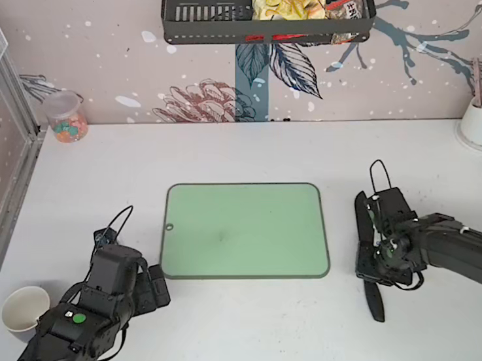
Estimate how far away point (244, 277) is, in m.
0.940
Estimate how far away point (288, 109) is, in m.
1.250
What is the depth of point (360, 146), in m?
1.186
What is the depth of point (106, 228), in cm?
76.7
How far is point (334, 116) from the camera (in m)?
1.257
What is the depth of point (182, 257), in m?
0.978
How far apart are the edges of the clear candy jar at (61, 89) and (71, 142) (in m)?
0.135
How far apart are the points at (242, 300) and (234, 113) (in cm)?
52.2
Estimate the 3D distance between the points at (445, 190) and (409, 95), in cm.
27.6
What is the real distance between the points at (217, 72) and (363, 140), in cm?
40.4
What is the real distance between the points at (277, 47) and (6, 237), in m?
0.752
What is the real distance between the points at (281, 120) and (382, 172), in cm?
44.3
